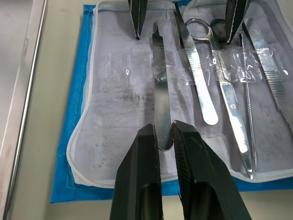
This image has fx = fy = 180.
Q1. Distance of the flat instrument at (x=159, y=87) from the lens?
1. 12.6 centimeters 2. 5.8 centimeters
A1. 1. 12.6 centimeters

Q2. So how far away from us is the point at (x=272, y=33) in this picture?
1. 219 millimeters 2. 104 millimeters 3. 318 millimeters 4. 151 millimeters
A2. 4. 151 millimeters

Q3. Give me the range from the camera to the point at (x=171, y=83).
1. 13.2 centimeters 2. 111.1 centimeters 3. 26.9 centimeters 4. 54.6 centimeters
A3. 1. 13.2 centimeters

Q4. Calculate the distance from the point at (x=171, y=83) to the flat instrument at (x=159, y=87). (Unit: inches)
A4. 0.4 inches.

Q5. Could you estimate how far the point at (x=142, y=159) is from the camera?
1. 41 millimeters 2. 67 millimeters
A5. 2. 67 millimeters

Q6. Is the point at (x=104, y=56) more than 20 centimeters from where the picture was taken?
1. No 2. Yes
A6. 1. No

